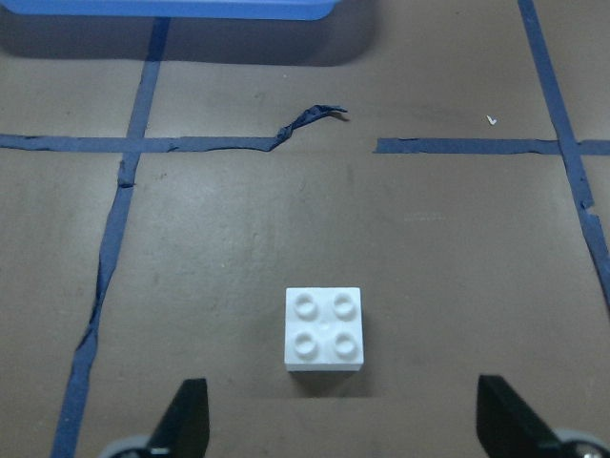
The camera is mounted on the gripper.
What distance is there between the spot at pixel (152,421) and the spot at pixel (596,382), in m? Answer: 0.191
What's the depth to the spot at pixel (460,394), in m? Answer: 0.190
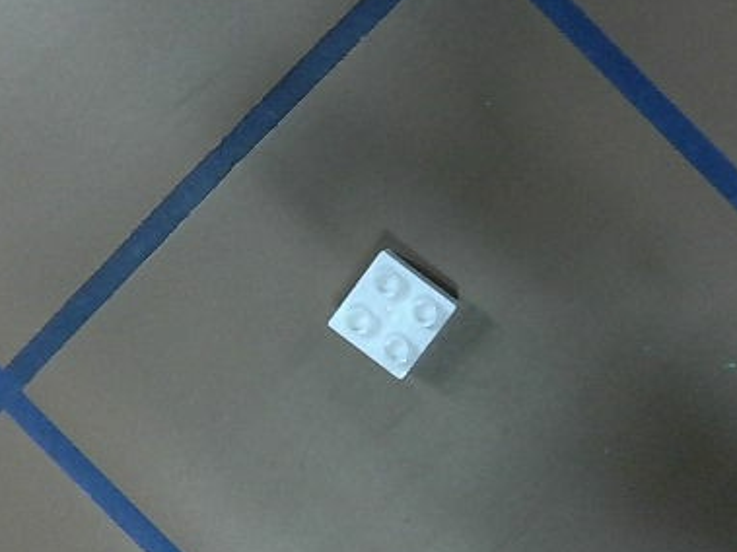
What distance is there between the spot at pixel (444,6) and the spot at pixel (697,465), in m? Answer: 0.184
What's the depth to the spot at pixel (45,102), in m? Answer: 0.335
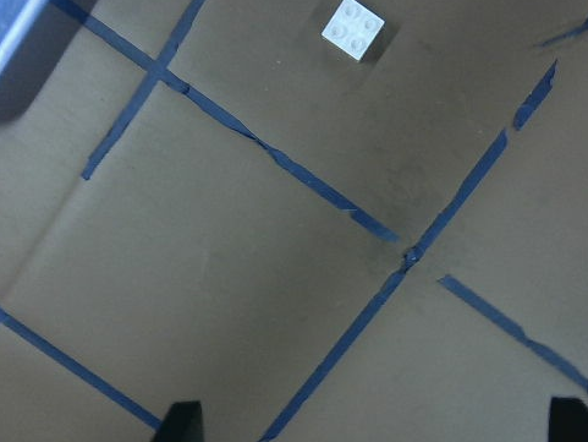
What distance is there between the spot at pixel (382,277) and the spot at pixel (434,181), in m? Answer: 0.083
What's the depth to the spot at pixel (126,399), in m? Answer: 0.480
